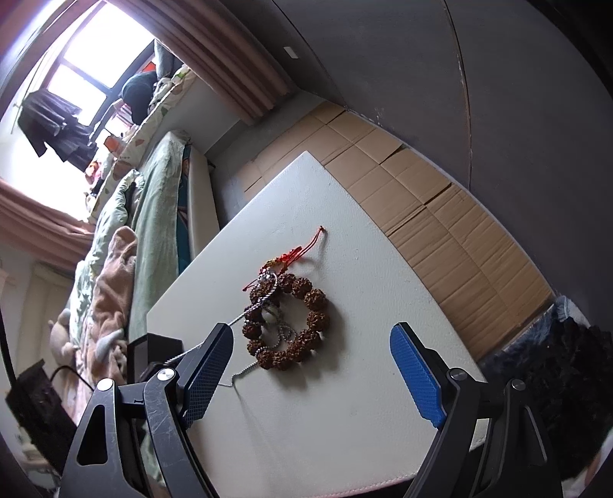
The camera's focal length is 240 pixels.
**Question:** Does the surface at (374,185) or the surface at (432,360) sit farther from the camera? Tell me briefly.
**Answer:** The surface at (374,185) lies farther out.

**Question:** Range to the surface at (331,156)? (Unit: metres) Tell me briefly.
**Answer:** 0.912 metres, roughly.

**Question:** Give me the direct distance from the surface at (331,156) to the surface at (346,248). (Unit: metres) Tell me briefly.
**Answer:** That's roughly 0.826 metres.

